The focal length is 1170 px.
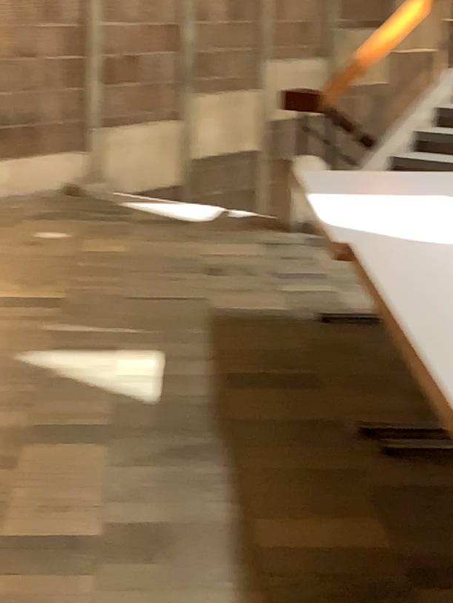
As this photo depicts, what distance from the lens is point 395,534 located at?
3503 mm

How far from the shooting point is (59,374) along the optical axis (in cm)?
481

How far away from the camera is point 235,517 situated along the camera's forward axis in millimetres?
3587

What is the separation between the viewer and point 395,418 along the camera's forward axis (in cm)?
441

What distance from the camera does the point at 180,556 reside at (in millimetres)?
3336

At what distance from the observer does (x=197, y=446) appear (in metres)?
4.13
